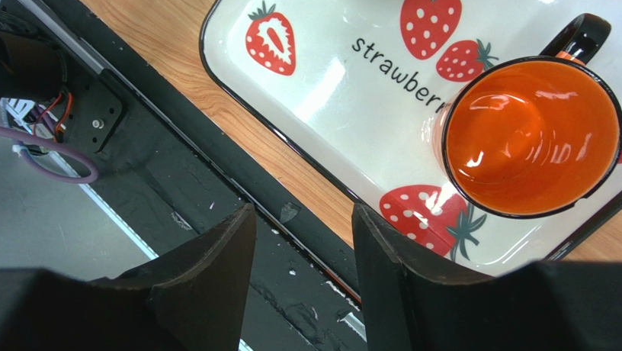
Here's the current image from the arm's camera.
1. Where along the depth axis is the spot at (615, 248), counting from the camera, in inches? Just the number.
10.1
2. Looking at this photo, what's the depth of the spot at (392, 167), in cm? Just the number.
28.6
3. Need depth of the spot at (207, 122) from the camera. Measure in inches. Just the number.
13.4
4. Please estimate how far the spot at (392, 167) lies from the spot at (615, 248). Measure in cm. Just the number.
17.8
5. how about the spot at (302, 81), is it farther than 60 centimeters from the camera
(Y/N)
N
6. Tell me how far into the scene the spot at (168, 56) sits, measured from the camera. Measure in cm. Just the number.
33.0
